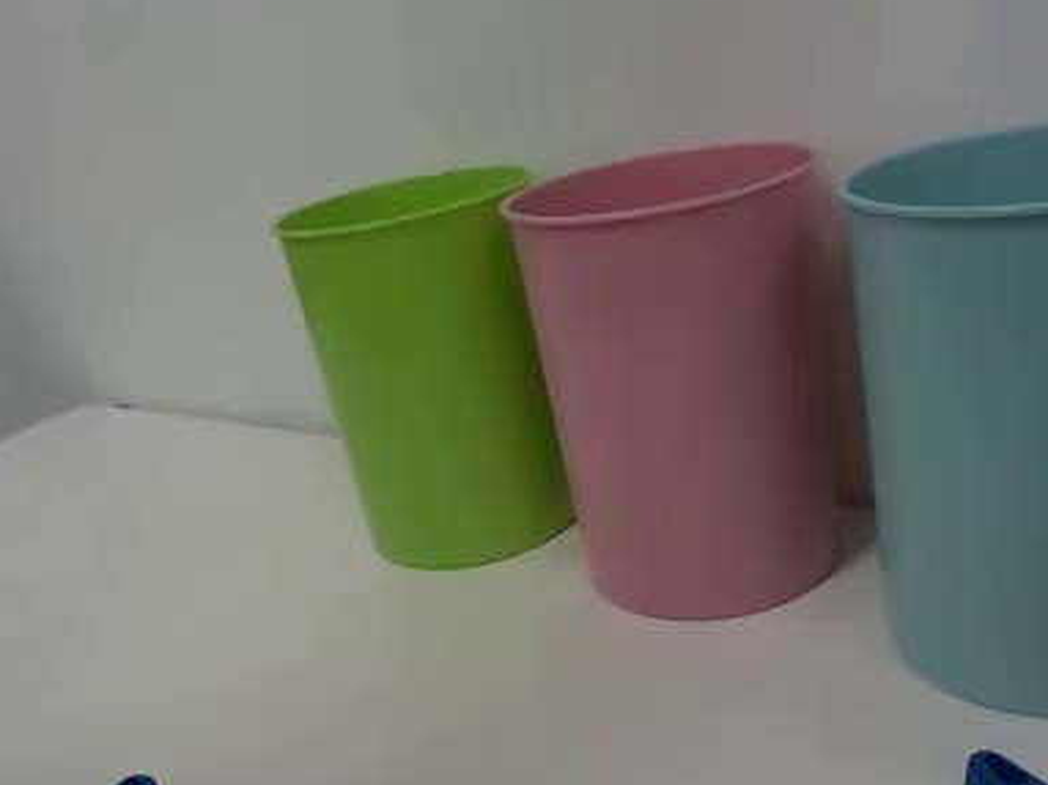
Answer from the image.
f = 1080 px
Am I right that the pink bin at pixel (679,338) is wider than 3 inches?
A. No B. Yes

B

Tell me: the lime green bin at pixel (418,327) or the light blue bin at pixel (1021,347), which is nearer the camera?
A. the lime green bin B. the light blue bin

B

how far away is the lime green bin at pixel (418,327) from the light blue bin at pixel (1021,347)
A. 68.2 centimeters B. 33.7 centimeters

B

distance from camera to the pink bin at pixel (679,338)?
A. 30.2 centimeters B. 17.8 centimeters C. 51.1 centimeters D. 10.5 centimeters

C

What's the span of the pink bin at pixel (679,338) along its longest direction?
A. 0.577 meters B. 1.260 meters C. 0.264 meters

C

